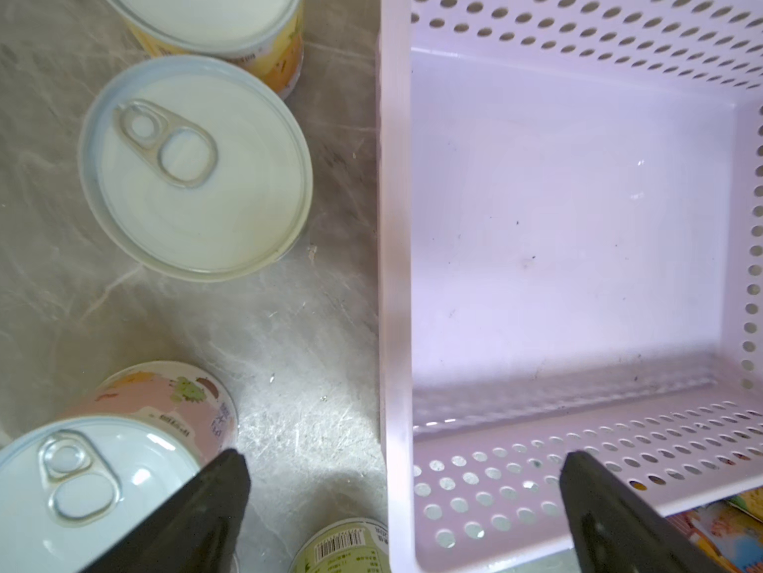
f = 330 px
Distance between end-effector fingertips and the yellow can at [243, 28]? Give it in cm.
roughly 15.2 cm

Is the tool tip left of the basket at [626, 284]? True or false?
True.

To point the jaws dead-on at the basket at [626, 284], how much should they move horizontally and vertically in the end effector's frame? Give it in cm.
You'd move 17.9 cm to the right and 3.3 cm down.

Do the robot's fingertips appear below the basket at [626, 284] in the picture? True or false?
True.

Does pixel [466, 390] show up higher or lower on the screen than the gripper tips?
In the picture, pixel [466, 390] appears higher than the gripper tips.

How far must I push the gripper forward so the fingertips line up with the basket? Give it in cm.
That'd be 17.0 cm.

